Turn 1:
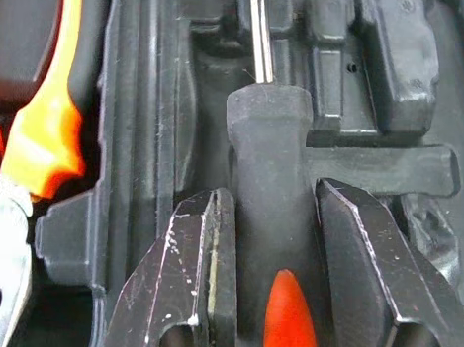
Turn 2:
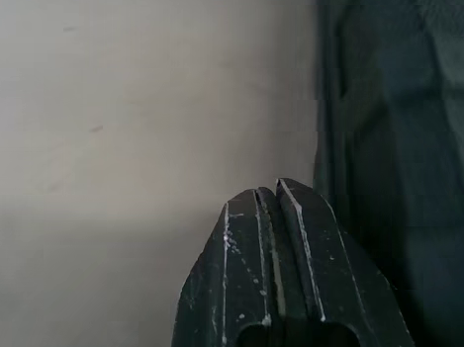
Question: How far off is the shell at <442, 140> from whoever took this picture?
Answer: 7.1cm

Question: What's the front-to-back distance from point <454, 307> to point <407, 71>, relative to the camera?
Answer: 2.2cm

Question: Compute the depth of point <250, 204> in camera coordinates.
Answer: 7.8cm

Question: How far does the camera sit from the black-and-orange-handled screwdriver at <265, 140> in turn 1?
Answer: 11.7cm

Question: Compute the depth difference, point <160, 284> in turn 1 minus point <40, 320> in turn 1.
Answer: -3.3cm

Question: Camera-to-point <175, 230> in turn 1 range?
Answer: 9.8cm

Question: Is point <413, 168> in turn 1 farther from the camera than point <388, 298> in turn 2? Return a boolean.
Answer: true

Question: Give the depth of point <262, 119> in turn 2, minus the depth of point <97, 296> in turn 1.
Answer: 2.9cm

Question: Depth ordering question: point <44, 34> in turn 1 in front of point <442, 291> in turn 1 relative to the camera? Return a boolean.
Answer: false

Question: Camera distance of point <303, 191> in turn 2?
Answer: 8.1cm

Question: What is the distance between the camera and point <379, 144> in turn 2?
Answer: 8.3cm

